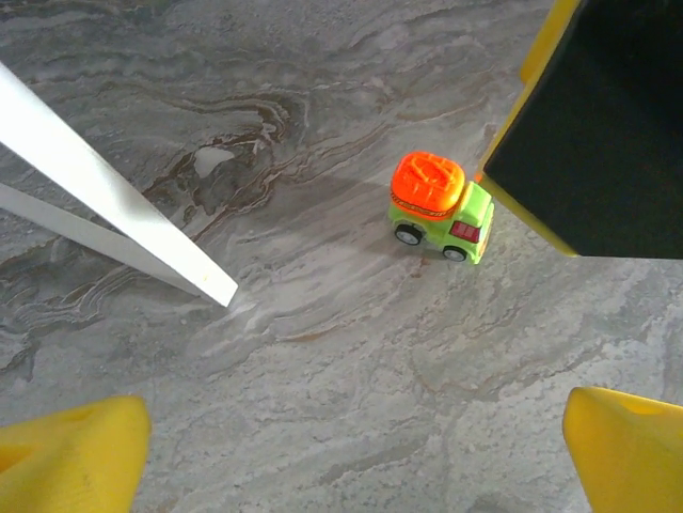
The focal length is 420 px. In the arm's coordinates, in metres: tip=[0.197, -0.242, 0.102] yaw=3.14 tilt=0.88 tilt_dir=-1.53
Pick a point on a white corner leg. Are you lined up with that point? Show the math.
White corner leg: at (60, 154)
Going straight down, the gripper lands at: (362, 431)
Error right in the picture ≈ -0.063 m
Error up in the picture ≈ 0.052 m
Picture right, in the arm's axes = (cos(yaw), sin(yaw)) = (cos(3.14), sin(3.14)) = (-1.000, 0.002)
Picture up, in the arm's axes = (-sin(yaw), cos(yaw)) = (-0.002, -1.000)
Move = error right × picture right + error up × picture up = -0.063 × (-1.000, 0.002) + 0.052 × (-0.002, -1.000) = (0.063, -0.052) m
New position = tip + move = (0.197, -0.242) + (0.063, -0.052) = (0.260, -0.294) m
Length of the move = √(0.063² + (-0.052)²) = 0.082 m
Lined up (within 0.02 m)? 0.082 ≥ 0.02, so no
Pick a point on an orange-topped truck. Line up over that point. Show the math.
Orange-topped truck: at (442, 208)
Going straight down, the gripper lands at: (362, 431)
Error right in the picture ≈ 0.035 m
Error up in the picture ≈ 0.083 m
Picture right, in the arm's axes = (cos(yaw), sin(yaw)) = (cos(3.14), sin(3.14)) = (-1.000, 0.002)
Picture up, in the arm's axes = (-sin(yaw), cos(yaw)) = (-0.002, -1.000)
Move = error right × picture right + error up × picture up = 0.035 × (-1.000, 0.002) + 0.083 × (-0.002, -1.000) = (-0.035, -0.083) m
New position = tip + move = (0.197, -0.242) + (-0.035, -0.083) = (0.162, -0.325) m
Length of the move = √((-0.035)² + (-0.083)²) = 0.090 m
Already lined up (within 0.02 m)? 0.090 ≥ 0.02, so no
